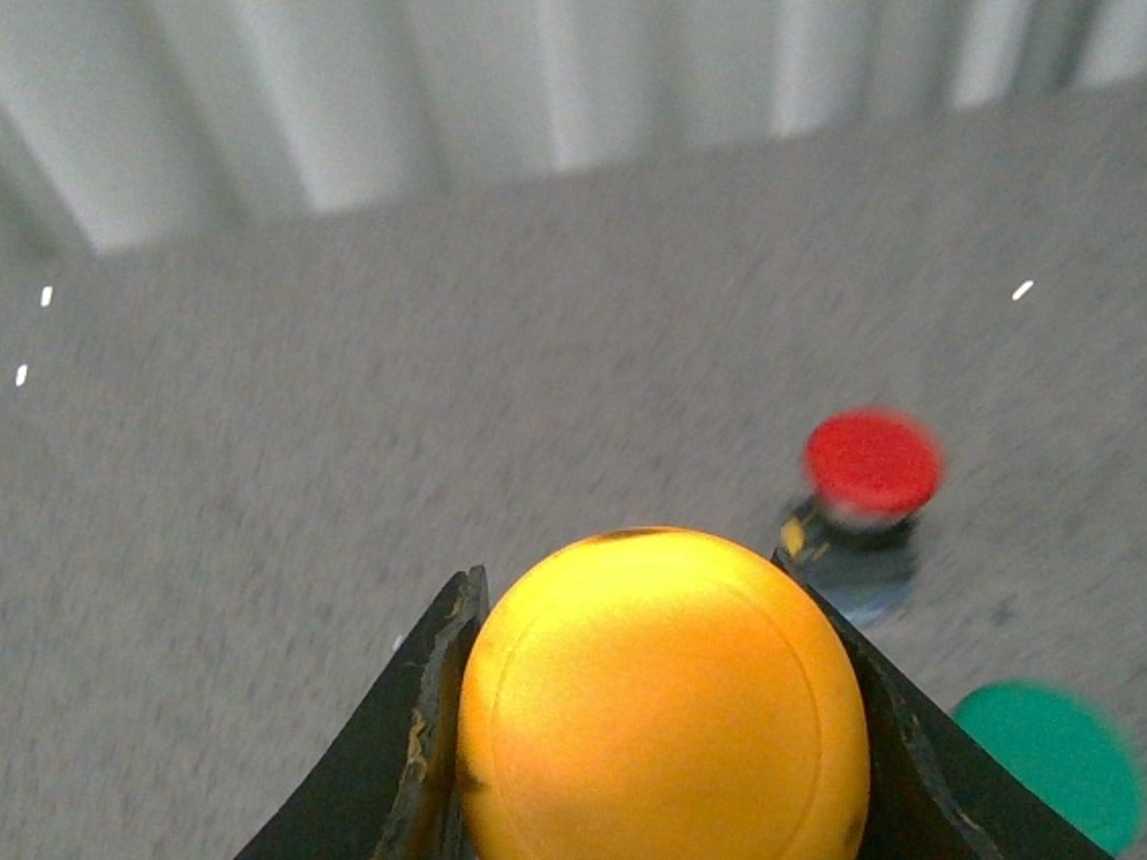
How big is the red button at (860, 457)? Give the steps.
Actual span ~ 3.6 cm
Edge pixels: (808, 445), (938, 477)
Span in pixels = sqrt((938 - 808)**2 + (477 - 445)**2) = 134 px
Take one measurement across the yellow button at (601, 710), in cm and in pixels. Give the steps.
Actual span ~ 3.6 cm
Edge pixels: (462, 710), (861, 710)
Span in pixels = 861 - 462 = 399 px
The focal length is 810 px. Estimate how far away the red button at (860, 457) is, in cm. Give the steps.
Depth = focal length * actual span / span in pixels = 810 * 3.6 / 134 = 21.8 cm
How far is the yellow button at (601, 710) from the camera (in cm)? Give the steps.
Depth = focal length * actual span / span in pixels = 810 * 3.6 / 399 = 7.3 cm
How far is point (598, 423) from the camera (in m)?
0.36
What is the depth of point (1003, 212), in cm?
42.5
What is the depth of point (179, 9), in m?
0.46
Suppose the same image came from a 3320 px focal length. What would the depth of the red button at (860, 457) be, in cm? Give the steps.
Depth = focal length * actual span / span in pixels = 3320 * 3.6 / 134 = 89.2 cm
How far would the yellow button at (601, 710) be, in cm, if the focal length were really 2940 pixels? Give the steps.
Depth = focal length * actual span / span in pixels = 2940 * 3.6 / 399 = 26.5 cm
